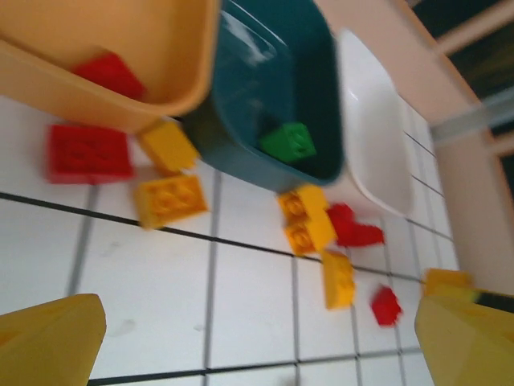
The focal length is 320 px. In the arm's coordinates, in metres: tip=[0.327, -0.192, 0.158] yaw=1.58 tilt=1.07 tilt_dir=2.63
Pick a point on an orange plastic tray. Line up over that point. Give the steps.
Orange plastic tray: pixel (120, 56)
Where the gripper would land: (97, 319)
Offset right in the image ≈ -0.021 m, after correcting for the viewing angle (in raw pixels, the point is right of the landing spot)
Offset up in the image ≈ 0.196 m
Image right, in the arm's axes = (cos(yaw), sin(yaw)) = (cos(1.58), sin(1.58)) = (-0.009, 1.000)
Image up, in the arm's axes = (-sin(yaw), cos(yaw)) = (-1.000, -0.009)
Move = offset right × image right + offset up × image up = -0.021 × (-0.009, 1.000) + 0.196 × (-1.000, -0.009) = (-0.196, -0.023) m
New position = tip + move = (0.327, -0.192) + (-0.196, -0.023) = (0.131, -0.215) m
Distance to move = √((-0.196)² + (-0.023)²) = 0.197 m
Lined up before moving (within 0.02 m)? 0.197 ≥ 0.02, so no
